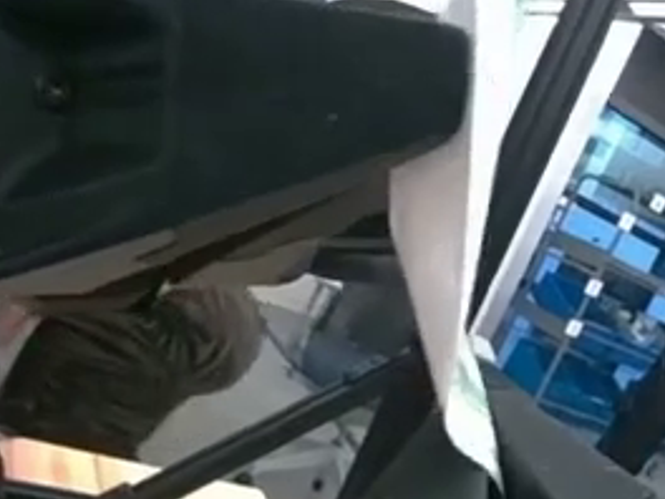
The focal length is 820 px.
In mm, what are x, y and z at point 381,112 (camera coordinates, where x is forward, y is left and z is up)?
(90, -6, 15)

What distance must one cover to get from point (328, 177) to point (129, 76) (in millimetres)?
33

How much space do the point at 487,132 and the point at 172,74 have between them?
0.127 feet

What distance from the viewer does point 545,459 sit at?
80 millimetres

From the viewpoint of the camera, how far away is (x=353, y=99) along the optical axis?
0.300ft

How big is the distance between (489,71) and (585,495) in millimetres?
48

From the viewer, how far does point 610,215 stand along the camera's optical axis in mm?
4748

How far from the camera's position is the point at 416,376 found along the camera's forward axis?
67.0cm

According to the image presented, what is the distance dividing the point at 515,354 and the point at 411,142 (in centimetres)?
468.6

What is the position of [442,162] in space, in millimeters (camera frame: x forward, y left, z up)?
(93, -13, 10)

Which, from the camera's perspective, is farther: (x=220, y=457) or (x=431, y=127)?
(x=220, y=457)

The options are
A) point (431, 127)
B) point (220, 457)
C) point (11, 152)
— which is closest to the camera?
point (431, 127)

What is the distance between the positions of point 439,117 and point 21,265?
63 mm

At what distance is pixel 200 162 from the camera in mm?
101

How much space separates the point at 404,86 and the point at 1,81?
0.202ft

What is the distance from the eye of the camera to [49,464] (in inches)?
28.31

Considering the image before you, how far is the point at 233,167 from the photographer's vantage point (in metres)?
0.10

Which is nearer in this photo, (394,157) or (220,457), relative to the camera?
(394,157)

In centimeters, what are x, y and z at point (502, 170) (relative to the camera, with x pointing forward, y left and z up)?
(66.1, -14.0, 6.4)

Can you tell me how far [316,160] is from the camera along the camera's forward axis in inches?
3.70

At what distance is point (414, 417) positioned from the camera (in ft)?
2.24

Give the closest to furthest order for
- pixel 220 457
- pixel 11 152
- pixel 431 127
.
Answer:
pixel 431 127 → pixel 11 152 → pixel 220 457
